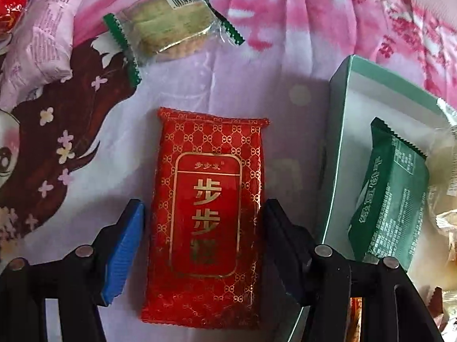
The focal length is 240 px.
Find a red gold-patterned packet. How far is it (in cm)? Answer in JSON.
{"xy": [204, 256], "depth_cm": 9.8}
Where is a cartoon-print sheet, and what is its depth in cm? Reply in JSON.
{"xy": [30, 181], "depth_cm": 12.7}
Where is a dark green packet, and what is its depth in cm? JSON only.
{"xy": [385, 226], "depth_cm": 8.9}
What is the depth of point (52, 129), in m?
0.14
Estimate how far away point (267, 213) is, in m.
0.10
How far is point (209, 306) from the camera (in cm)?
8.9
